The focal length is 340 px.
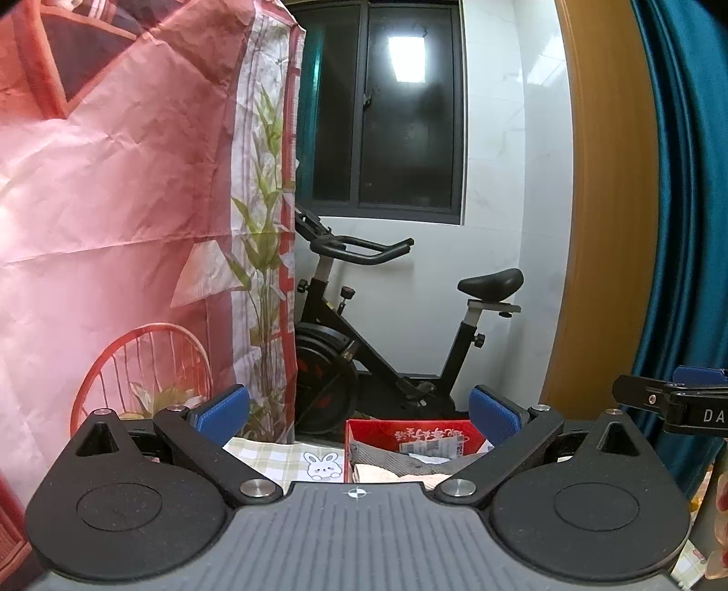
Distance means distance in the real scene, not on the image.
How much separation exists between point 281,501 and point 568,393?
106.9cm

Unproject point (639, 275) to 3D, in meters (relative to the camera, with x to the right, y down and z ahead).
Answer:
(0.823, -0.095, 0.747)

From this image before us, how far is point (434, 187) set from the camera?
1514mm

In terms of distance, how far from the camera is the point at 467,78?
1.252m

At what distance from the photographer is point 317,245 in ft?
3.447

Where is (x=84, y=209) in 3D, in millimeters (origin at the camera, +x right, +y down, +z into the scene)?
(-385, -137, 348)

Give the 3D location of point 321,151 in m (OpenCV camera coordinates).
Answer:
(-0.190, -0.792, 1.599)

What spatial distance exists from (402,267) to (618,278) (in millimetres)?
920

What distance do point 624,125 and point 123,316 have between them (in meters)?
1.290

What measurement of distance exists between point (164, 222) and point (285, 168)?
563 mm

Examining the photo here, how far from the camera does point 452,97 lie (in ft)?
4.544

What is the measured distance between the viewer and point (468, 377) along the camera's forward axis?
1.558 m

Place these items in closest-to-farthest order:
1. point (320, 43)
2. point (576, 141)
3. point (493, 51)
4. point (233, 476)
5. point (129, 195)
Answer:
point (233, 476) < point (129, 195) < point (576, 141) < point (493, 51) < point (320, 43)

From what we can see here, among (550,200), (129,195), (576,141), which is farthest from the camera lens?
(550,200)

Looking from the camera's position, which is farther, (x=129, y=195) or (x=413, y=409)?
(x=413, y=409)

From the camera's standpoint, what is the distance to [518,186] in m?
1.317

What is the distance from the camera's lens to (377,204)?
5.188 feet

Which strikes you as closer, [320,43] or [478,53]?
[478,53]

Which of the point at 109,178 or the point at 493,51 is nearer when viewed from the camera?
the point at 109,178

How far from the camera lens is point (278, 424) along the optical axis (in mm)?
1104

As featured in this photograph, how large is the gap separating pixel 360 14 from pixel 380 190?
1072 mm

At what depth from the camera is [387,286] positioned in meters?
1.524

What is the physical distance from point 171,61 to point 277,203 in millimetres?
573
